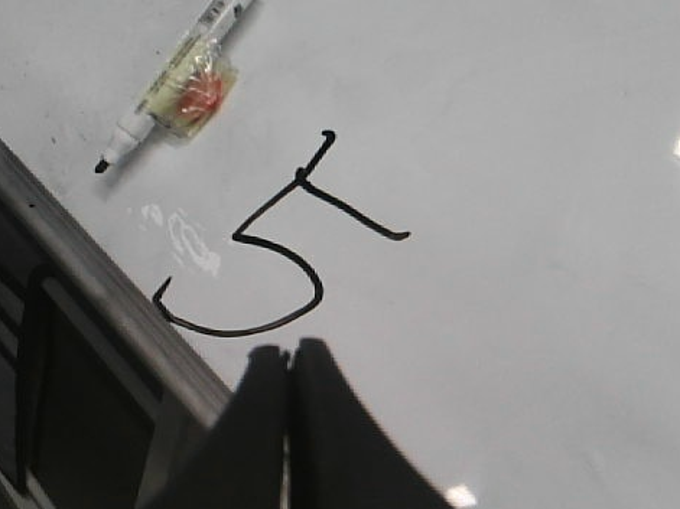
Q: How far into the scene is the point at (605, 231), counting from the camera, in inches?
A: approximately 11.2in
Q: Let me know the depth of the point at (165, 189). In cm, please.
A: approximately 34.9cm
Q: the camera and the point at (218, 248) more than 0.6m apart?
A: no
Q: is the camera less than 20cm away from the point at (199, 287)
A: no
